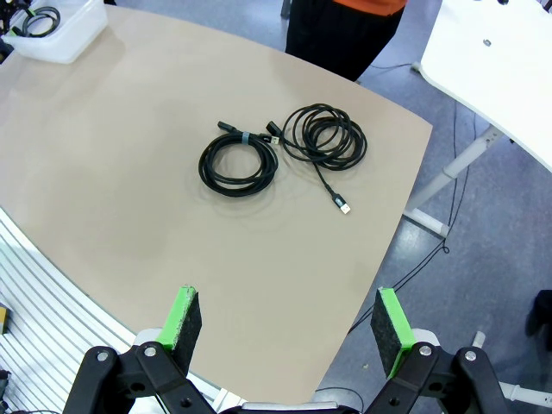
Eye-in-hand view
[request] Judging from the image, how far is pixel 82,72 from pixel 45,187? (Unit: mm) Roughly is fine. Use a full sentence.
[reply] Pixel 45,187 lies at a distance from pixel 82,72 of about 301 mm.
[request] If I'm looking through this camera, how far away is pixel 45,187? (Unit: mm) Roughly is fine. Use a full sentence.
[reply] The camera's distance to pixel 45,187 comes out to 506 mm.
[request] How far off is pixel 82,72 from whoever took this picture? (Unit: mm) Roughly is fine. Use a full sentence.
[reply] The camera depth at pixel 82,72 is 594 mm.
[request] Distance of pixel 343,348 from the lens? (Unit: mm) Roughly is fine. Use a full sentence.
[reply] In this image, the depth of pixel 343,348 is roughly 1274 mm.
